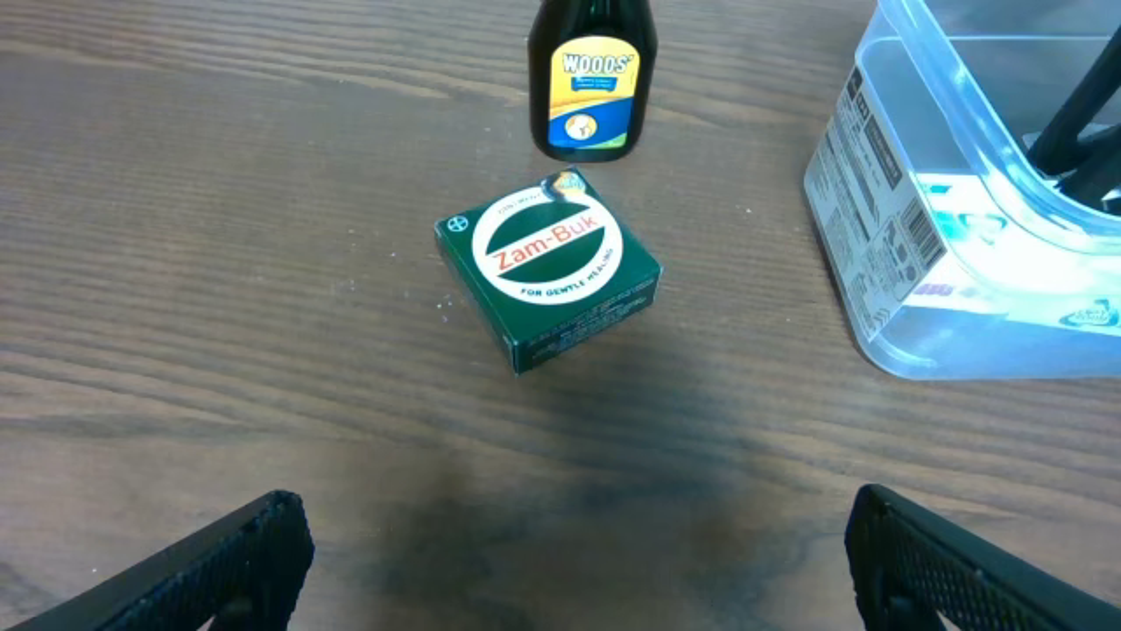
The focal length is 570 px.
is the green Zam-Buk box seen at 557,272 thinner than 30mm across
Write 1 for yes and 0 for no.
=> 0
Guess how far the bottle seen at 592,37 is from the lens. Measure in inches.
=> The z-distance from the camera to the bottle seen at 592,37 is 8.6in.
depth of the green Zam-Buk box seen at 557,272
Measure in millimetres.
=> Relative to the camera, the green Zam-Buk box seen at 557,272 sits at a depth of 209mm.
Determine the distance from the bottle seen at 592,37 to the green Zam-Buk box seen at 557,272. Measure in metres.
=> distance from the bottle seen at 592,37 to the green Zam-Buk box seen at 557,272 is roughly 0.093m
